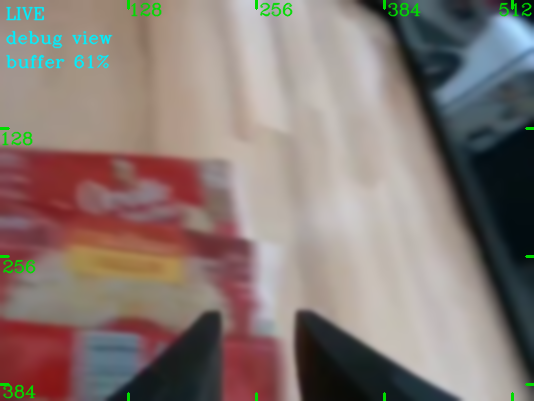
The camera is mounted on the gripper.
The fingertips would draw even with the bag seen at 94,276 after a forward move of 99 mm.
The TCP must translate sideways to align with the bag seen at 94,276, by 72 mm left.
